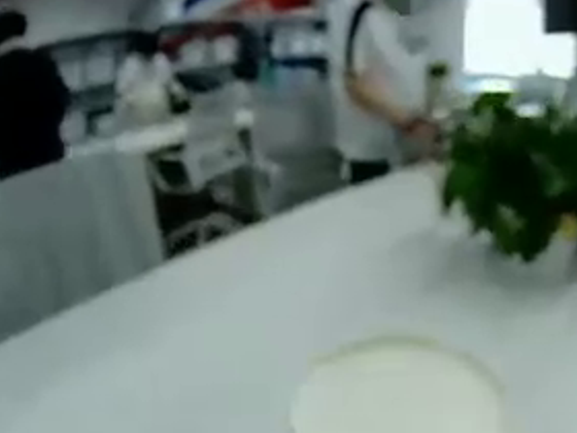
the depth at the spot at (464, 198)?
0.67 m.
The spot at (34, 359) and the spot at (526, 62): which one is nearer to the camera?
The spot at (34, 359).
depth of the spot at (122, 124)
4.33 m.
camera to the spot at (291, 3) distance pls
5.35 m.
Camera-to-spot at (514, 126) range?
0.59 m.
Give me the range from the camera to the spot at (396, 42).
1.36 m.
